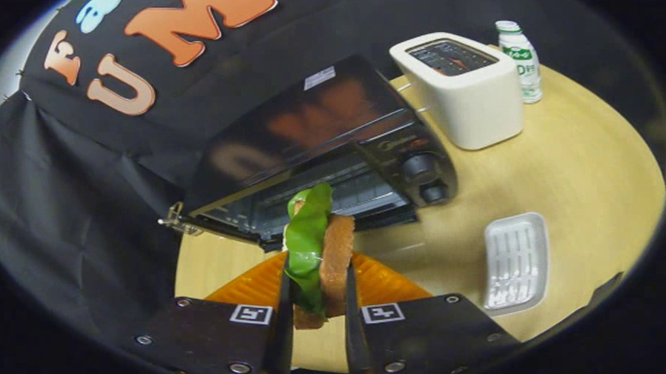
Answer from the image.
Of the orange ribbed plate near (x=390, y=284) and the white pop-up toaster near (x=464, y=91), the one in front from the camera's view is the orange ribbed plate.
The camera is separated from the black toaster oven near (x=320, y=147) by 8.3 in.
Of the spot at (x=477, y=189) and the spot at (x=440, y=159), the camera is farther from the spot at (x=477, y=189).
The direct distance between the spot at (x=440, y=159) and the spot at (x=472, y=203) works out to 5.4 in.
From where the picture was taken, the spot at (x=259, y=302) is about 3.4 in away.
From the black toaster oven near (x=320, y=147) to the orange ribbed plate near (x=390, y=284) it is 5.8 in.
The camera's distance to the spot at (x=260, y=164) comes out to 10.0 in.
